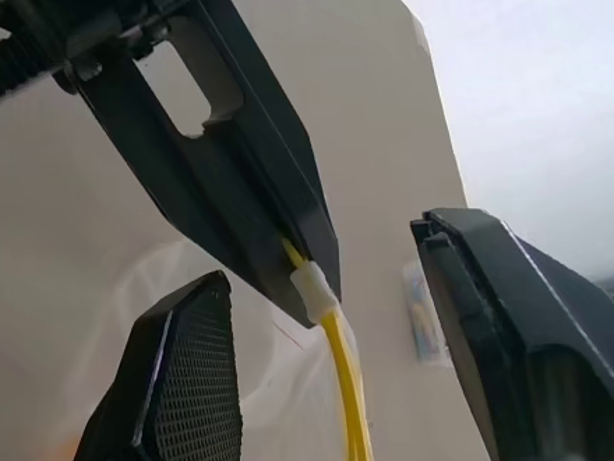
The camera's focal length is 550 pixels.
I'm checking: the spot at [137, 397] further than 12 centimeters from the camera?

No

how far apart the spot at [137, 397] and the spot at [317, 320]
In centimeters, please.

5.4

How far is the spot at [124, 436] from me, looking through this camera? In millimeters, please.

63

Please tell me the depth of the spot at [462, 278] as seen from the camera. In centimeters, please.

7.3

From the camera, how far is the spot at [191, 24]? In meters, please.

0.107

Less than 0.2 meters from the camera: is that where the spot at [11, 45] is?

Yes

